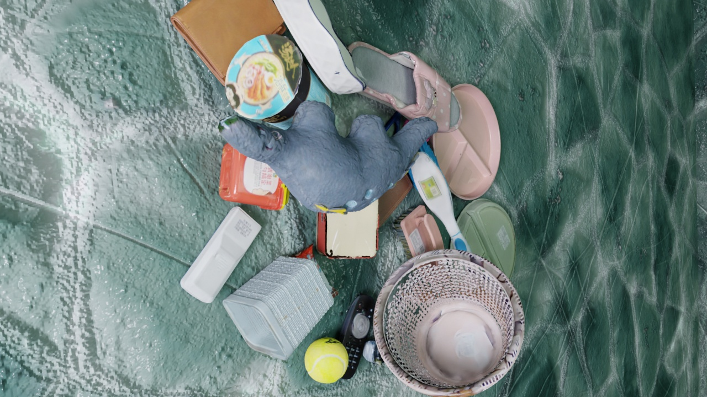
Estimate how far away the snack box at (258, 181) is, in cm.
66.1
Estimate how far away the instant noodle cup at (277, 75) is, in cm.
66.8
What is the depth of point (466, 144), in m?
0.99
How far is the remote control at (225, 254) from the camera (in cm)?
66.0
